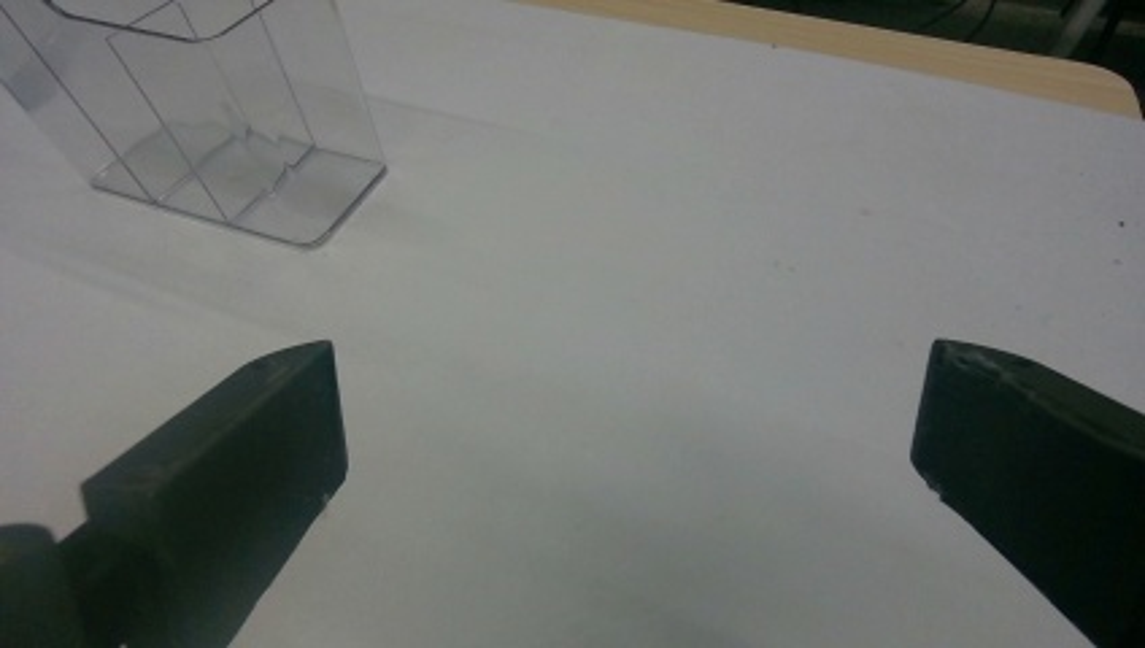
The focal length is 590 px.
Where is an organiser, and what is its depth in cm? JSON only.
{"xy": [214, 122], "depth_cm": 19.2}
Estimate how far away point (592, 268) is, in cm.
23.0
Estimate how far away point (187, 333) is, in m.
0.213
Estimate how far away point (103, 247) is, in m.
0.242
